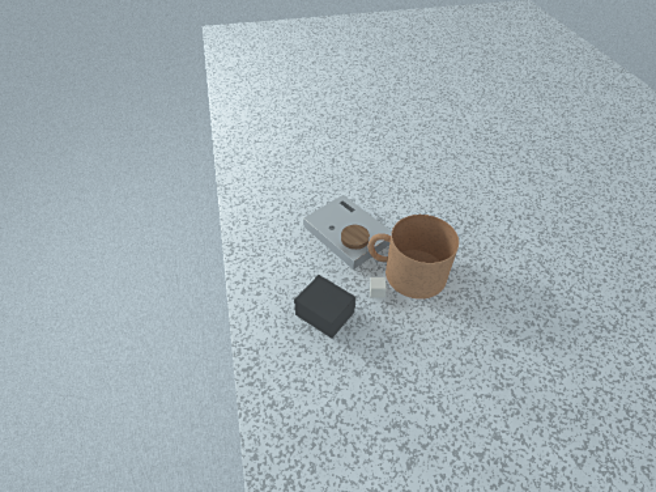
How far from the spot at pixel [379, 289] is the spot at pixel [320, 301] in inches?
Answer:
Approx. 4 inches.
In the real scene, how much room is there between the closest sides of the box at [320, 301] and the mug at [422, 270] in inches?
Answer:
Approx. 3 inches.
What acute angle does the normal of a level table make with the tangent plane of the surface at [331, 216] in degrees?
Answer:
Approx. 90°.
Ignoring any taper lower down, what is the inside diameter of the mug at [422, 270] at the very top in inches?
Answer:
Approx. 4 inches.
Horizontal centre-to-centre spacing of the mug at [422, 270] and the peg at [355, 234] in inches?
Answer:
Approx. 4 inches.
